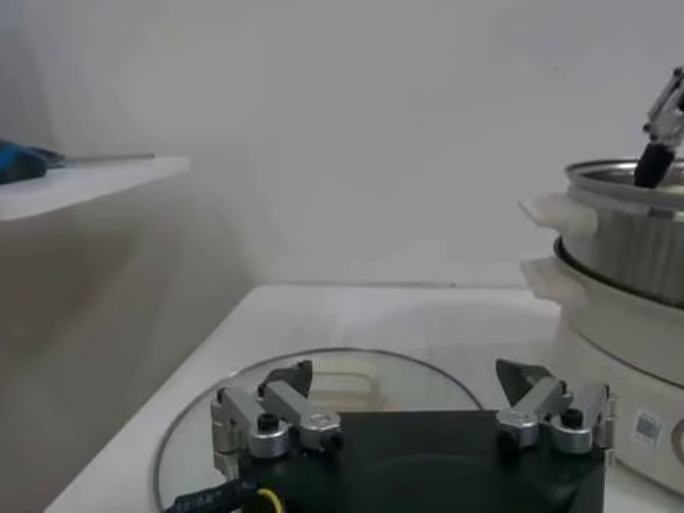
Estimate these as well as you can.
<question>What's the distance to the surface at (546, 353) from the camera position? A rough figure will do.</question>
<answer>Roughly 51 centimeters.</answer>
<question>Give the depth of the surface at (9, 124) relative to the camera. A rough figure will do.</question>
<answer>I'd estimate 75 centimeters.</answer>
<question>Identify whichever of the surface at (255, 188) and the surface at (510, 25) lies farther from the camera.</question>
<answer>It would be the surface at (255, 188).</answer>
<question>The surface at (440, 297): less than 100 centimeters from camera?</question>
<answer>Yes.</answer>
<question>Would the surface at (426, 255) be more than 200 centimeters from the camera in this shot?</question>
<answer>No.</answer>
